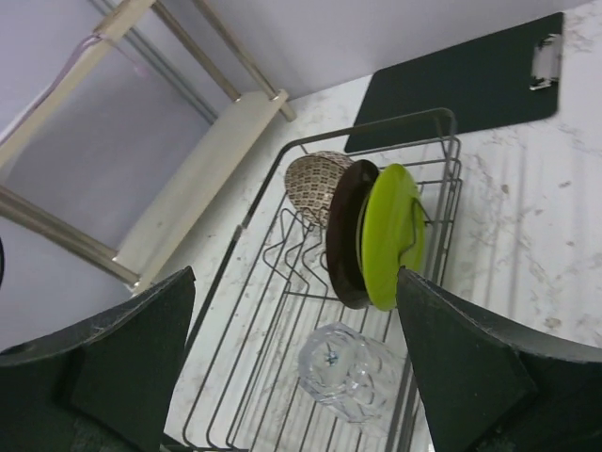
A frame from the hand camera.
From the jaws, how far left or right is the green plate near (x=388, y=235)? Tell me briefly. Around 0.081 meters right.
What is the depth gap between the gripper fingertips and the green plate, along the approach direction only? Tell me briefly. I'd say 0.125 meters.
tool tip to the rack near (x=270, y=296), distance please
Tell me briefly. 0.406 meters away.
